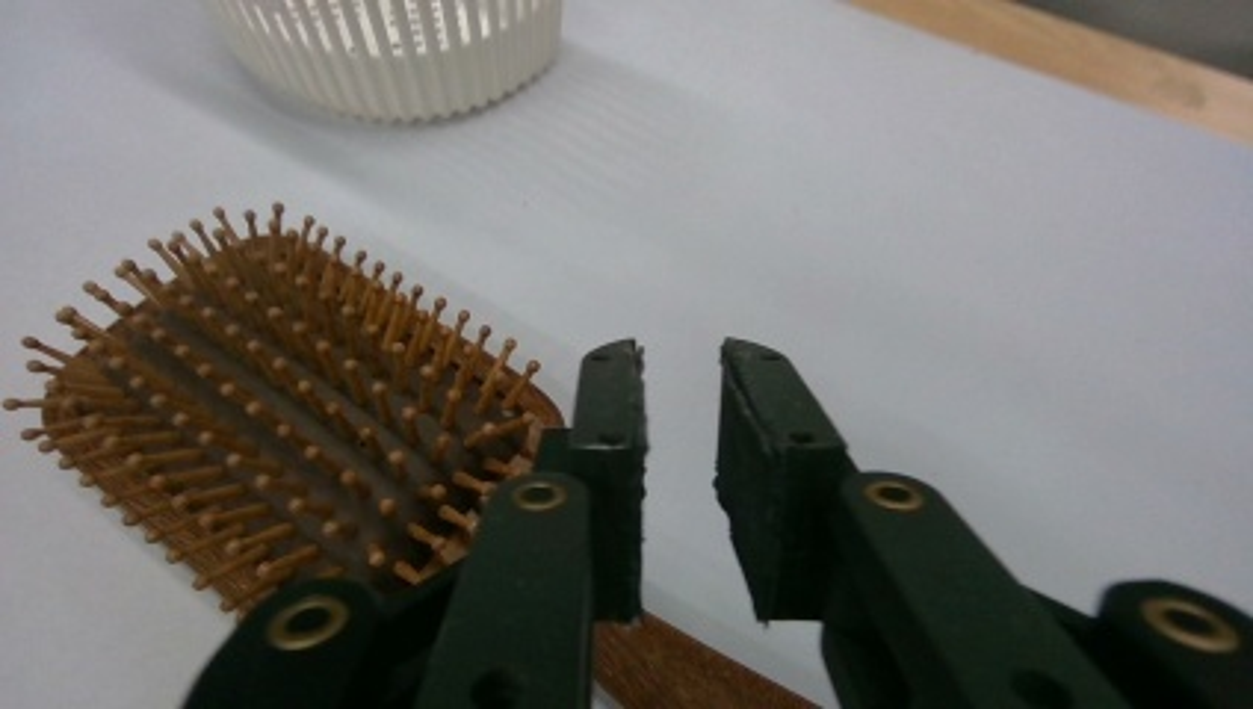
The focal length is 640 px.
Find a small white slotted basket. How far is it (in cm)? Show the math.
Location: (388, 60)
Edges: (240, 60), (551, 60)
Size in the image = 551 - 240 = 311 px
Real size ≈ 11.7 cm
Distance = focal length * real size / size in the image = 640 * 11.7 / 311 = 24.1 cm
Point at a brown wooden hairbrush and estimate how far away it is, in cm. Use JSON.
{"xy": [294, 415], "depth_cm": 16.0}
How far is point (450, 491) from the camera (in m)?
0.147
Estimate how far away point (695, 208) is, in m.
0.229
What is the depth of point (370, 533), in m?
0.136
